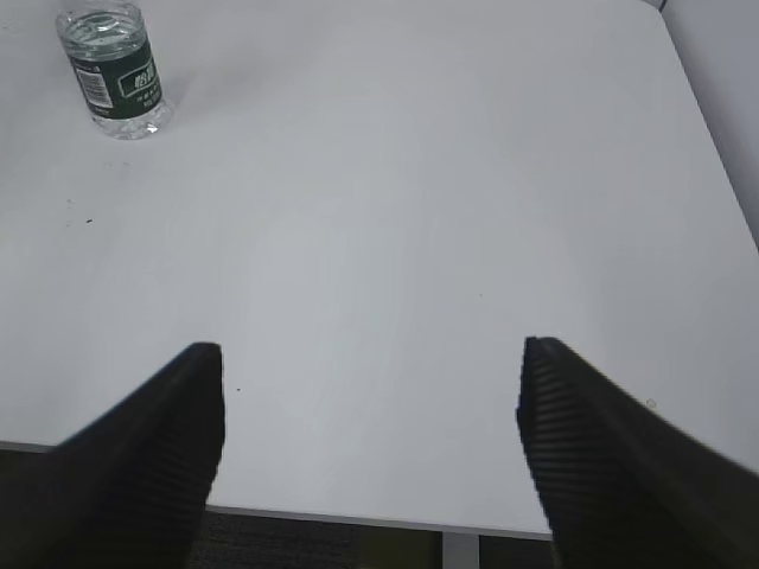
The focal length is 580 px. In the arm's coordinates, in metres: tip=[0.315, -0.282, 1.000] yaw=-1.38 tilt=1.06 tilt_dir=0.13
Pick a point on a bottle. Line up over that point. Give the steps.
Bottle: pixel (101, 32)
Where the gripper would land: (321, 568)
Gap right in the picture ≈ -0.171 m
Gap up in the picture ≈ 0.325 m
Picture right, in the arm's axes = (cos(yaw), sin(yaw)) = (cos(-1.38), sin(-1.38)) = (0.190, -0.982)
Picture up, in the arm's axes = (-sin(yaw), cos(yaw)) = (0.982, 0.190)
Move = gap right * picture right + gap up * picture up = -0.171 * (0.190, -0.982) + 0.325 * (0.982, 0.190) = (0.287, 0.230) m
New position = tip + move = (0.315, -0.282) + (0.287, 0.230) = (0.602, -0.052) m
Distance to move = sqrt(0.287^2 + 0.230^2) = 0.368 m
Already lined up (within 0.02 m)? 0.368 >= 0.02, so no
